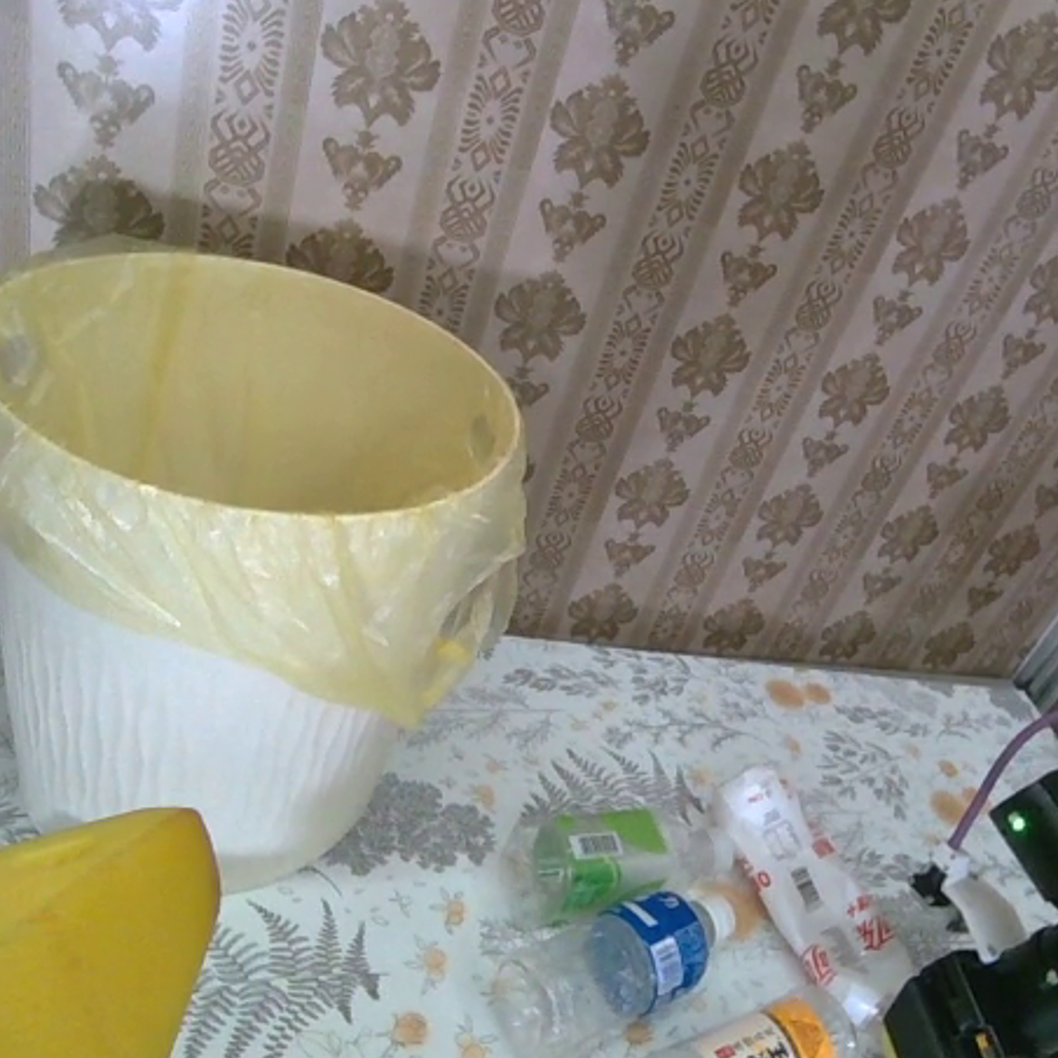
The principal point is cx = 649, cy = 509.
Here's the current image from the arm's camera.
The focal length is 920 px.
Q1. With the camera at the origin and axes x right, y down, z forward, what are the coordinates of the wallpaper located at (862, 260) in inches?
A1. (6.5, -7.6, 27.9)

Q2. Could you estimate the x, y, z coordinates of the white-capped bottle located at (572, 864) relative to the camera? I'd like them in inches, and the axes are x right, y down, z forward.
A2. (-1.9, 8.8, 22.6)

